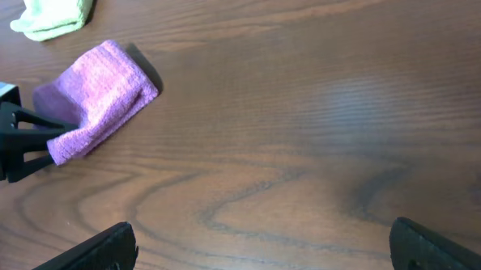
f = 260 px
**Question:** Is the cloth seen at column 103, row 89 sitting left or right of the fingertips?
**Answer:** Left.

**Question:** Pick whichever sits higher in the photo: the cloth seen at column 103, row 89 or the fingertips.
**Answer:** The cloth seen at column 103, row 89.

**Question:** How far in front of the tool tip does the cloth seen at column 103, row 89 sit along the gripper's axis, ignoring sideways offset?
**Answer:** Around 263 mm.

